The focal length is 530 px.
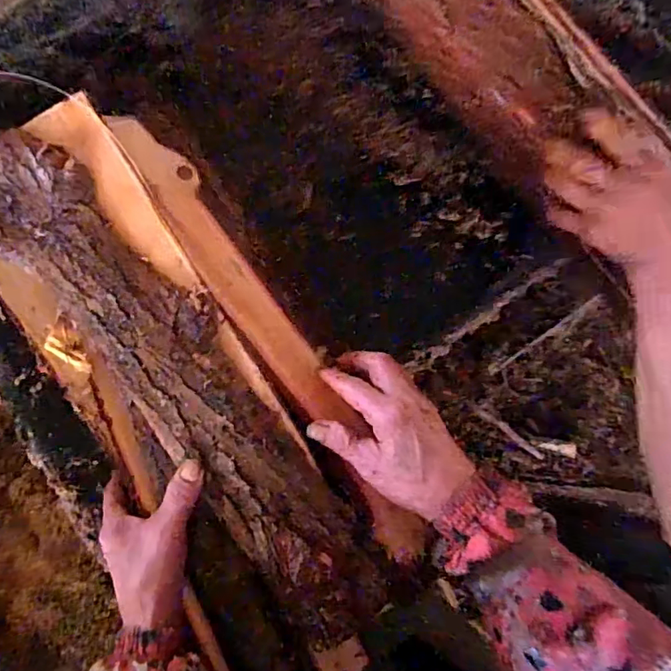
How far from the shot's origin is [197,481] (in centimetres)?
39.9

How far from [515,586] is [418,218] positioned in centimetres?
37.9

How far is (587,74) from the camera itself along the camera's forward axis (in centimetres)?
52.6

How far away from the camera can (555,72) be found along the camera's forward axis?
1.698 feet

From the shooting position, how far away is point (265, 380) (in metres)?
0.426

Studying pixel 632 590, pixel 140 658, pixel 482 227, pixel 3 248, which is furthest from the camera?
pixel 632 590

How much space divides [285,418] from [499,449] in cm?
115.2

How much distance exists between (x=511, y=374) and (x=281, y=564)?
1.222 meters

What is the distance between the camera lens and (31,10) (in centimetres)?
53.3

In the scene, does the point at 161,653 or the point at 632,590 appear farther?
the point at 632,590

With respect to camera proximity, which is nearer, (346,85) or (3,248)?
(3,248)

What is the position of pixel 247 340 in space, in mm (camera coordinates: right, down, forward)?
(-74, 5, 433)

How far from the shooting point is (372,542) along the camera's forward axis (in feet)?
1.347

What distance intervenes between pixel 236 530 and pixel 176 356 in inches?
5.73

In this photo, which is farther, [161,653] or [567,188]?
[567,188]

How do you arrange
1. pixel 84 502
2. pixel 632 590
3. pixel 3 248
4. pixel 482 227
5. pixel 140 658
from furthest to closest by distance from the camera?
pixel 632 590, pixel 482 227, pixel 84 502, pixel 3 248, pixel 140 658

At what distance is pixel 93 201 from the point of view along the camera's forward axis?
42.9 centimetres

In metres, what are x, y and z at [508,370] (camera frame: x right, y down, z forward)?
(0.467, 0.101, 1.496)

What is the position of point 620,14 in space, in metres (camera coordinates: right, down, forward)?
(0.354, -0.402, 0.737)

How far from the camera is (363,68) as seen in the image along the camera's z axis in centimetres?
63.1

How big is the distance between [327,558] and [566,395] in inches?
54.15

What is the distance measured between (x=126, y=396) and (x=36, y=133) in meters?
0.232

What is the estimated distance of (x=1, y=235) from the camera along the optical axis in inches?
16.25
